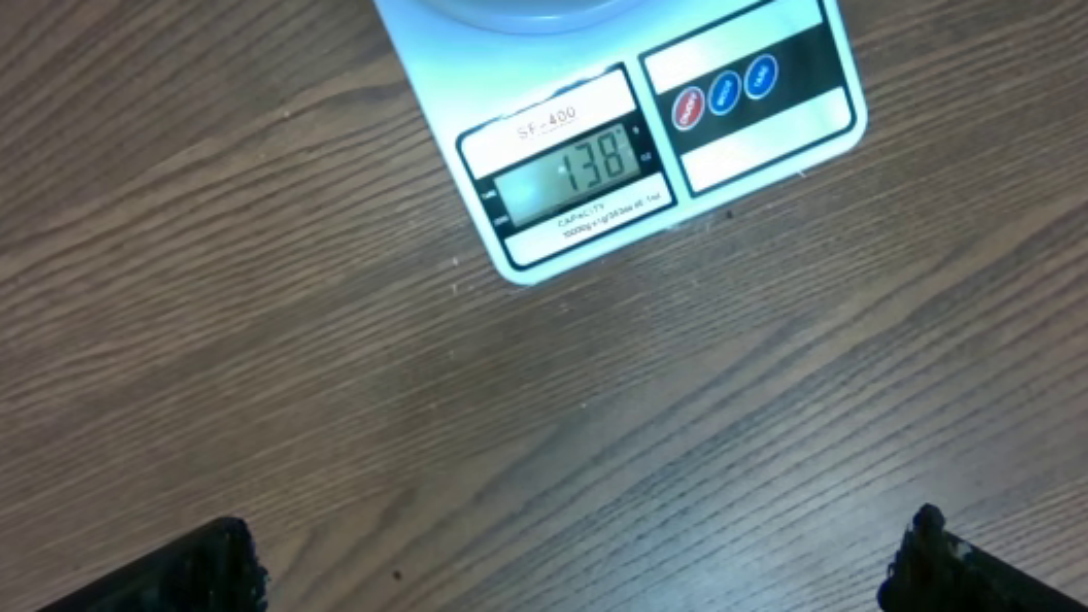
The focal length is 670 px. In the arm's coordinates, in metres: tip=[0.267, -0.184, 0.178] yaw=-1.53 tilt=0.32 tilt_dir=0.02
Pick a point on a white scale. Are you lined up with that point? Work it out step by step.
White scale: at (746, 151)
Where the gripper would land: (583, 340)
Error right in the picture ≈ 0.061 m
Error up in the picture ≈ 0.077 m
Picture right, in the arm's axes = (cos(yaw), sin(yaw)) = (cos(-1.53), sin(-1.53)) = (0.041, -0.999)
Picture up, in the arm's axes = (-sin(yaw), cos(yaw)) = (0.999, 0.041)
Move = error right * picture right + error up * picture up = 0.061 * (0.041, -0.999) + 0.077 * (0.999, 0.041) = (0.079, -0.058) m
Goal = tip + move = (0.267, -0.184) + (0.079, -0.058) = (0.346, -0.242) m
Length of the move = sqrt(0.079^2 + (-0.058)^2) = 0.098 m
Lined up (within 0.02 m)? 0.098 >= 0.02, so no
